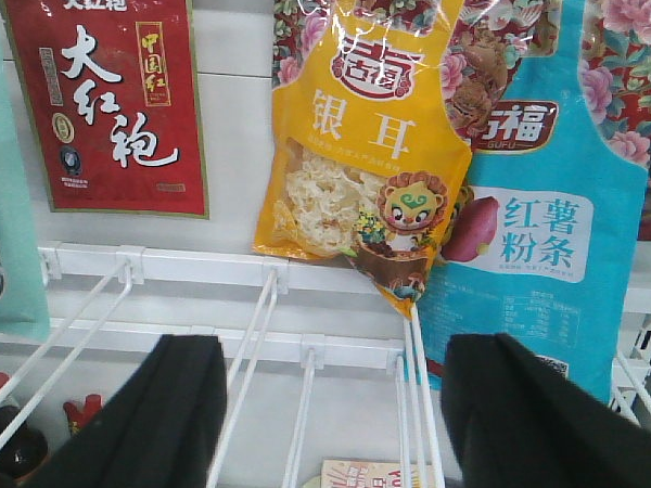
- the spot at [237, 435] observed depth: 69 cm.
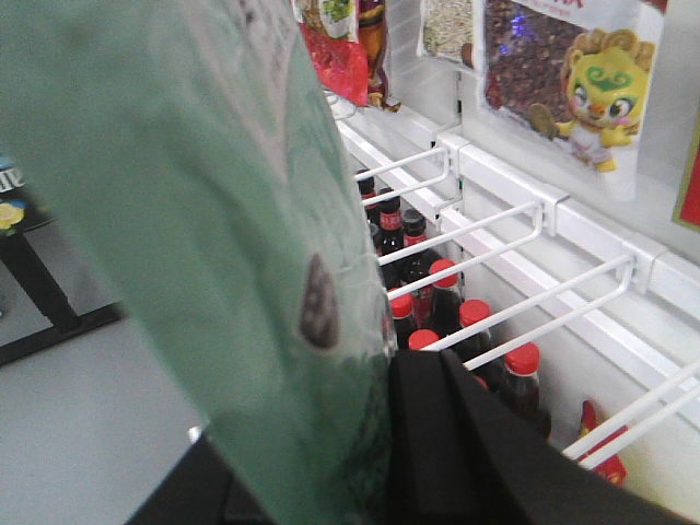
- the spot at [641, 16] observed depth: 25 cm.
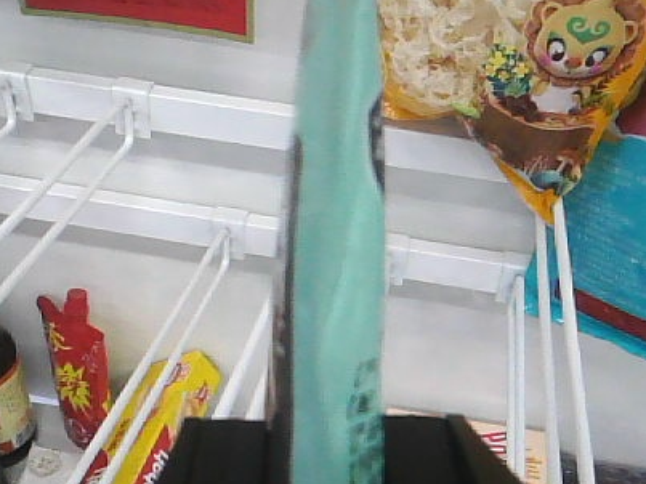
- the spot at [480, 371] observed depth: 67 cm.
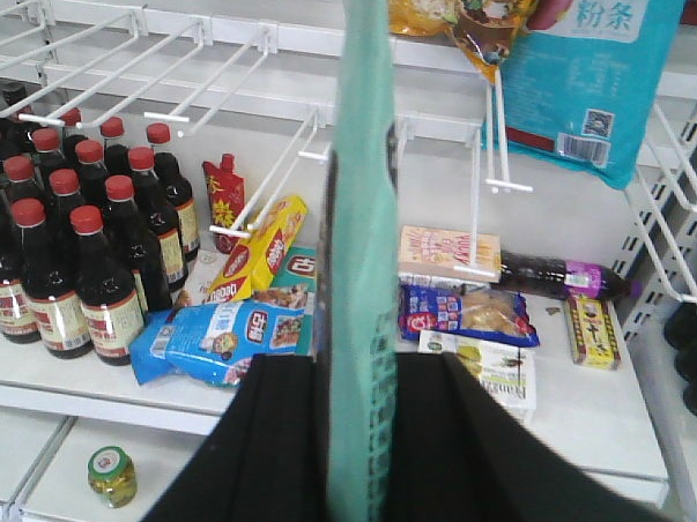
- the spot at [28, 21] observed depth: 76 cm.
